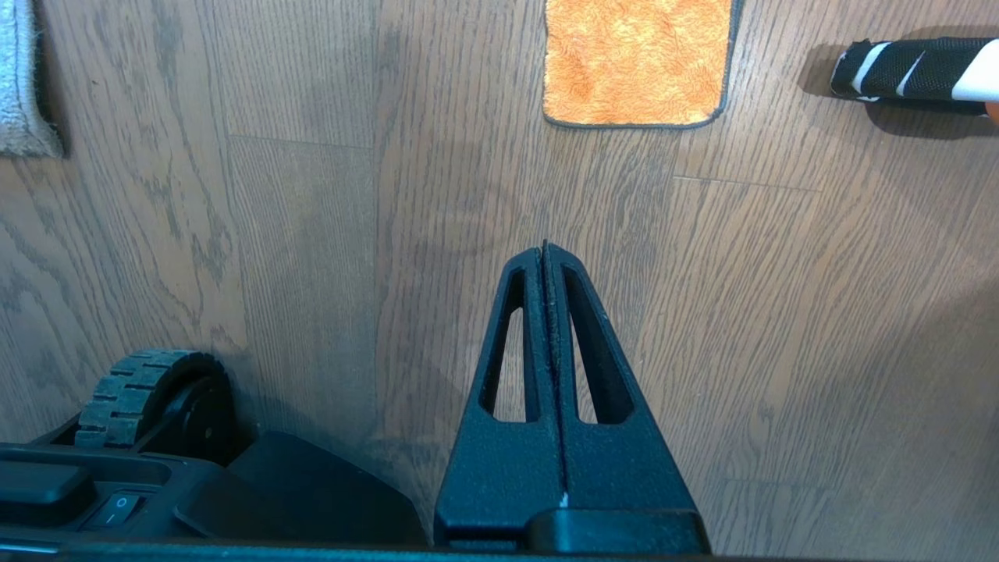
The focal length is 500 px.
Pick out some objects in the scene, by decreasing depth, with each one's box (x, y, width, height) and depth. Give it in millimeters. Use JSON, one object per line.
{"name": "orange cloth", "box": [544, 0, 194, 126], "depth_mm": 381}
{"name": "black and white roll", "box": [831, 37, 168, 76], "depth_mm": 283}

